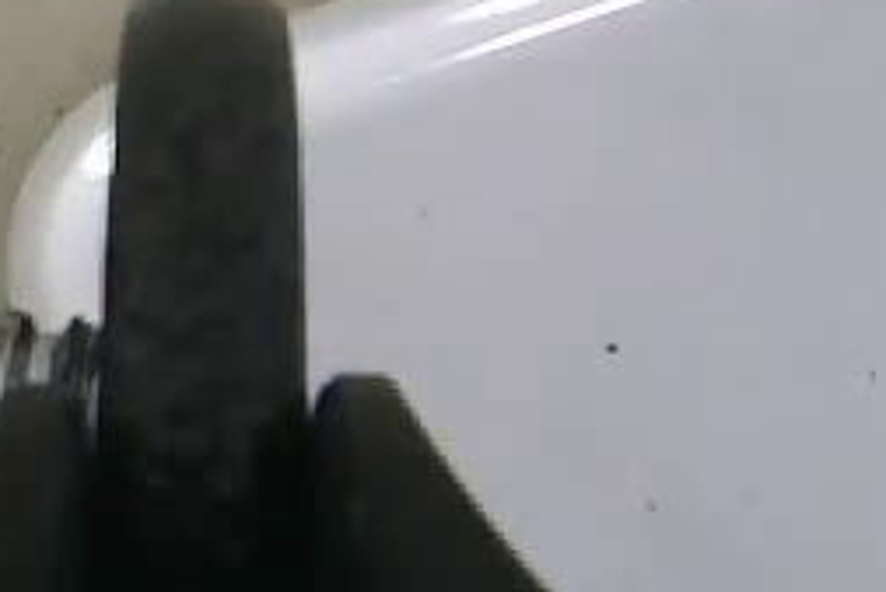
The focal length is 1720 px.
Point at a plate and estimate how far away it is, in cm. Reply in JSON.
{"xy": [197, 296], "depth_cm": 10.2}
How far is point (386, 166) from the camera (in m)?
0.284
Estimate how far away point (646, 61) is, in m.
0.292
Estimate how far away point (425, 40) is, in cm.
28.2
